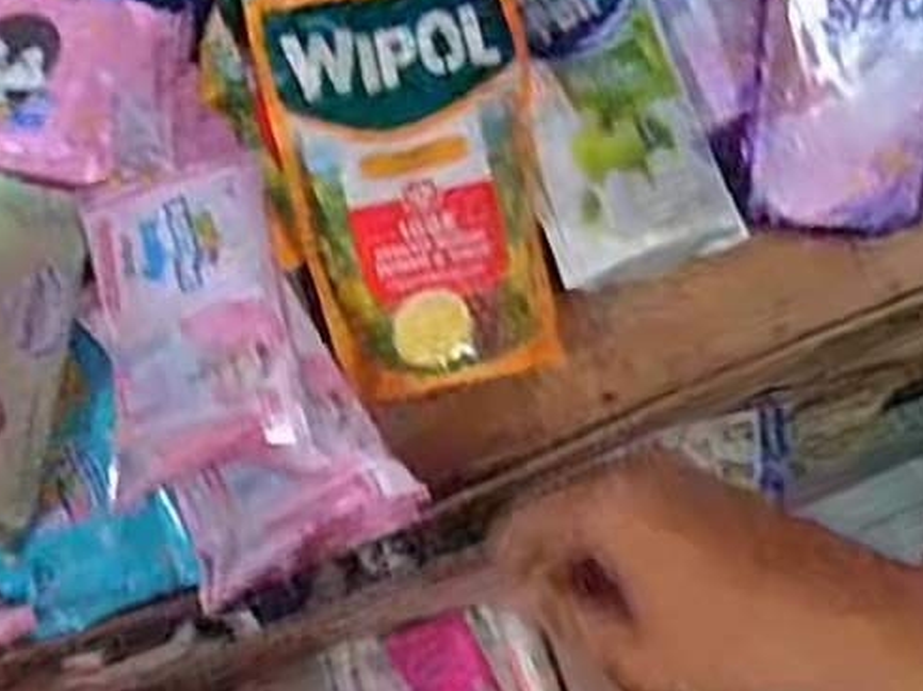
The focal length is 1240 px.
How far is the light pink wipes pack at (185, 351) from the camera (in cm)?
59.9
